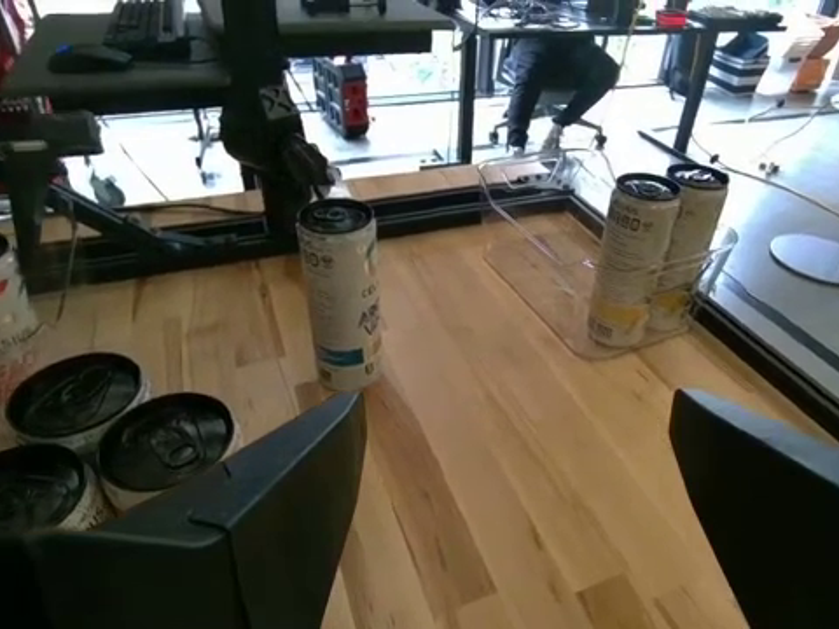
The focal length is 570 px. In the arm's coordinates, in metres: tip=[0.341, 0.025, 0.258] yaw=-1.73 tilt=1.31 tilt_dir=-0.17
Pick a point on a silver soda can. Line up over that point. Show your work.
Silver soda can: pixel (645, 193)
Spot straight below the gripper: below the image
Error right in the image ≈ 0.136 m
Error up in the image ≈ 0.362 m
Image right, in the arm's axes = (cos(yaw), sin(yaw)) = (cos(-1.73), sin(-1.73)) = (-0.159, -0.987)
Image up, in the arm's axes = (-sin(yaw), cos(yaw)) = (0.987, -0.159)
Move = error right × image right + error up × image up = 0.136 × (-0.159, -0.987) + 0.362 × (0.987, -0.159) = (0.336, -0.192) m
New position = tip + move = (0.341, 0.025) + (0.336, -0.192) = (0.677, -0.167) m
Length of the move = √(0.336² + (-0.192)²) = 0.387 m
Lined up before moving (within 0.02 m)? 0.387 ≥ 0.02, so no
